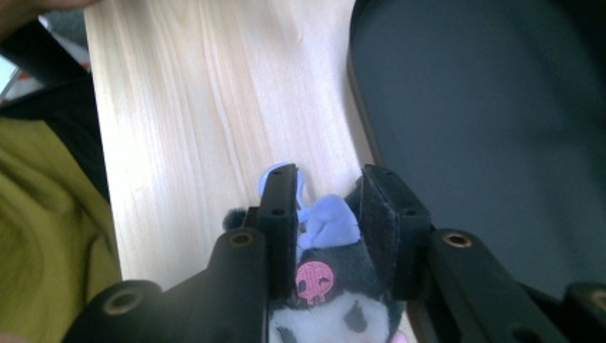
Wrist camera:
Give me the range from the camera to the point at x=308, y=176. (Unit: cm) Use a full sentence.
Looking through the camera, the point at x=308, y=176 is about 19.2 cm away.
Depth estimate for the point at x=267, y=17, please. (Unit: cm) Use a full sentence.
The point at x=267, y=17 is at a depth of 21.1 cm.
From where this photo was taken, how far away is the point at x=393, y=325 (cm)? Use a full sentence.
The range from the camera to the point at x=393, y=325 is 12.1 cm.
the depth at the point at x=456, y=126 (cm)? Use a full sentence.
Looking through the camera, the point at x=456, y=126 is about 18.8 cm away.
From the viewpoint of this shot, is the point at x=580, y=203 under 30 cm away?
Yep
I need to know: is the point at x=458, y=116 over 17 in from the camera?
Nope
